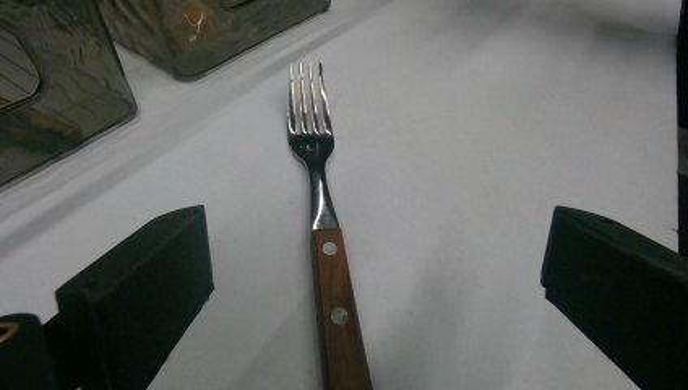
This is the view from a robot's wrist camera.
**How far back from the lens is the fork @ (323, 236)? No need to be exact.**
14 centimeters

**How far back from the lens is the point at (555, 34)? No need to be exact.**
31 centimeters

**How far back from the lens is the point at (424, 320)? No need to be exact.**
13 centimeters

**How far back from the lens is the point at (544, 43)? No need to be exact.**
30 centimeters

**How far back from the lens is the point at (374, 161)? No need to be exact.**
18 centimeters

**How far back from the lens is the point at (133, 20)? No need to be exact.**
20 centimeters

